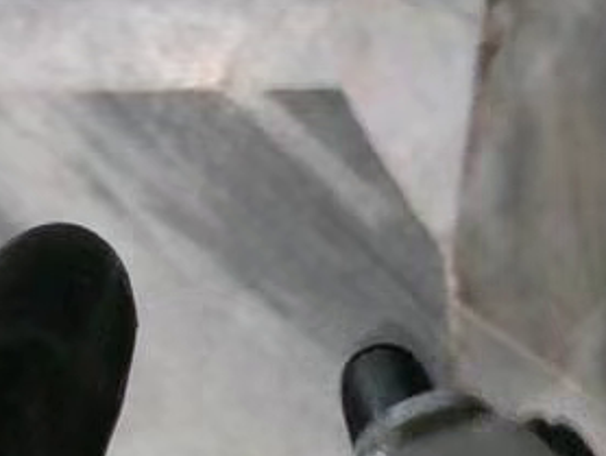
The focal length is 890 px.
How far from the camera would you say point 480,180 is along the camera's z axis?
64.7 cm

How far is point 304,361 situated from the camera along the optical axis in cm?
65.2

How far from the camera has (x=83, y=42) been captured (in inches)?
26.50

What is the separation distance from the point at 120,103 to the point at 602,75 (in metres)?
0.355

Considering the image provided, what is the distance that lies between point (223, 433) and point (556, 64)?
1.196 ft

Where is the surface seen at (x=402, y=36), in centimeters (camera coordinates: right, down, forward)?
(7.3, -13.9, 65.4)

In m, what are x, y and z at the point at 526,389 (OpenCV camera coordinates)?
(0.164, 0.120, 0.640)

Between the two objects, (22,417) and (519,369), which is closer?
(22,417)

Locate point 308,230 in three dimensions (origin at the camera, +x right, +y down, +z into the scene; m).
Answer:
(0.005, 0.003, 0.655)

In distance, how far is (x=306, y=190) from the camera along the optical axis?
0.656m

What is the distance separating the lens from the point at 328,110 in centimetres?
65.7

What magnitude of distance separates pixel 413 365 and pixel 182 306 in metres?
0.175

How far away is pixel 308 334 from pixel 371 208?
0.104 m

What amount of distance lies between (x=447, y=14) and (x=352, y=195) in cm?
15.0

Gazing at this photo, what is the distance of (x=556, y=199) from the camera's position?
0.643 metres

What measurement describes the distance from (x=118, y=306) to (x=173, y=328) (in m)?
0.569

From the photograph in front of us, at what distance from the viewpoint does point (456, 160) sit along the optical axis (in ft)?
2.129

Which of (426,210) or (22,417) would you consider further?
(426,210)

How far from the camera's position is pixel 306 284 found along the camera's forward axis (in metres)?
0.654

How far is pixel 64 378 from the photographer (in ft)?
0.259

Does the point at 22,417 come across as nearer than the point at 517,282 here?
Yes
